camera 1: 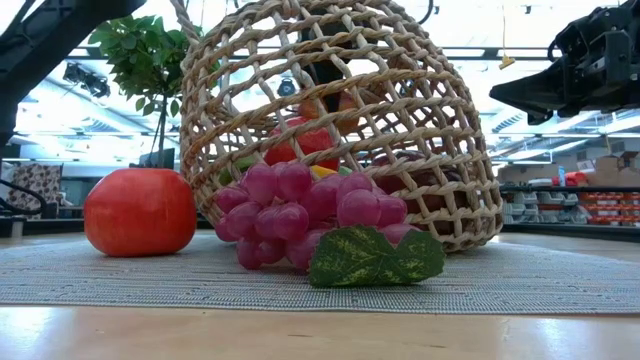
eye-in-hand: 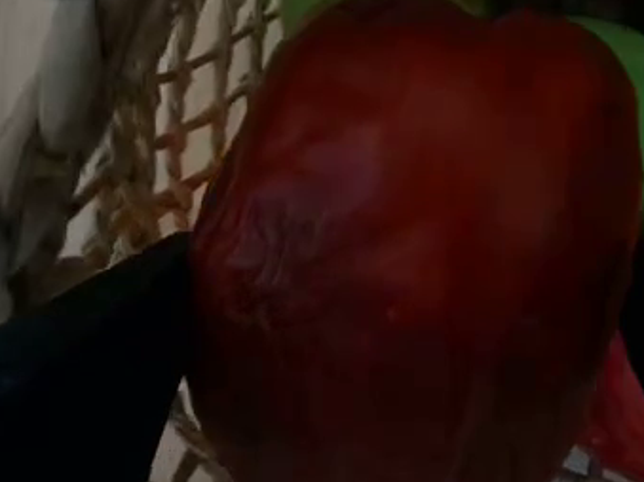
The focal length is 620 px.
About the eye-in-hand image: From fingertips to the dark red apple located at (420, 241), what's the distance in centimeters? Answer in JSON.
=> {"value_cm": 3.3}
